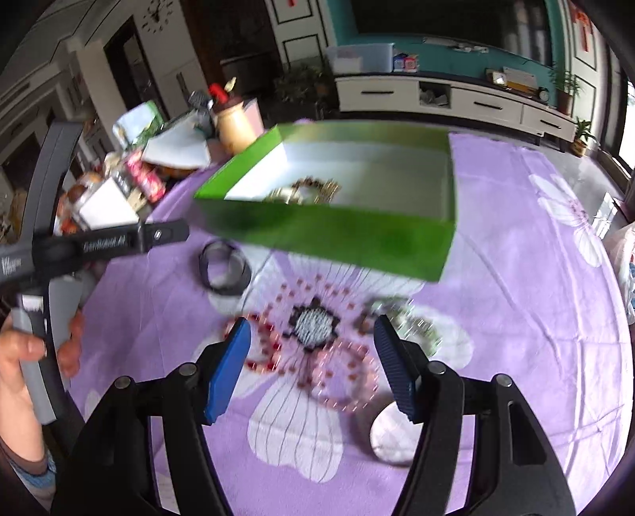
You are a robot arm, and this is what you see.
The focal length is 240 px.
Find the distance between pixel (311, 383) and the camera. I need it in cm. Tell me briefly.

The depth of pixel (311, 383) is 17.2 cm.

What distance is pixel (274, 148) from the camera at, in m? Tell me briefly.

Seen from the camera, pixel (274, 148) lies at a depth of 0.376 m.

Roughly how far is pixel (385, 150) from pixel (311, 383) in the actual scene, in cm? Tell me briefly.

The vector from pixel (385, 150) to pixel (311, 383) has a length of 31.7 cm.

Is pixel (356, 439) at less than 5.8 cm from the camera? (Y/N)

N

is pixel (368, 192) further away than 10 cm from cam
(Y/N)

Y

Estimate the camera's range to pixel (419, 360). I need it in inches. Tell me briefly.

The range from the camera to pixel (419, 360) is 3.1 in.

